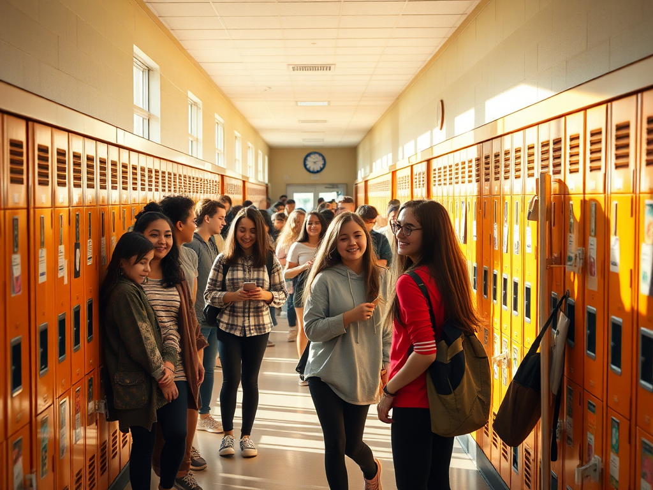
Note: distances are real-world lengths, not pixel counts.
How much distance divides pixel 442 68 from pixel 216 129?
13.9ft

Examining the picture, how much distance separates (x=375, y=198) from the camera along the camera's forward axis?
11.5m

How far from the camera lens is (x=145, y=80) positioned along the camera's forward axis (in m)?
5.35

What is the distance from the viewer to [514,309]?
3.09 meters

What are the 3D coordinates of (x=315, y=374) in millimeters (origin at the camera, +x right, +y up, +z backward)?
(-47, -576, -2590)

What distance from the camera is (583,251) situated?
7.36 ft

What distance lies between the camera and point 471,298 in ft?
7.03

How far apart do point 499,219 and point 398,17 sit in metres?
2.70

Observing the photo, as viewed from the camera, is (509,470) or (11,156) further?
(509,470)

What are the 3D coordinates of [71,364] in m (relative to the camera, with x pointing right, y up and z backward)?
(-1.15, -0.54, -2.64)

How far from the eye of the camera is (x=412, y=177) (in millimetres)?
6941

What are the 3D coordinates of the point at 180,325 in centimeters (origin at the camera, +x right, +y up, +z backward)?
(-72, -40, -287)

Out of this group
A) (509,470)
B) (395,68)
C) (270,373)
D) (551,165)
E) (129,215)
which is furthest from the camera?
(395,68)

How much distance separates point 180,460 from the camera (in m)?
2.80

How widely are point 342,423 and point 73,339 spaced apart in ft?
4.19

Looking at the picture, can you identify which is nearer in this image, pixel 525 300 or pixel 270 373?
pixel 525 300

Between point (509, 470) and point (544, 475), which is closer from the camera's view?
point (544, 475)

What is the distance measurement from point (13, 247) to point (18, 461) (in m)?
0.77

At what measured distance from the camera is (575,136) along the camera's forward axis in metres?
2.35

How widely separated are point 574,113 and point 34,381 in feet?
7.80

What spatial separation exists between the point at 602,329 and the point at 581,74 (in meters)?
1.29

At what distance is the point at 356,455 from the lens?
2.72 meters

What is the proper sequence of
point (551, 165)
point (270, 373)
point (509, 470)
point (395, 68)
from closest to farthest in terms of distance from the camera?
point (551, 165)
point (509, 470)
point (270, 373)
point (395, 68)
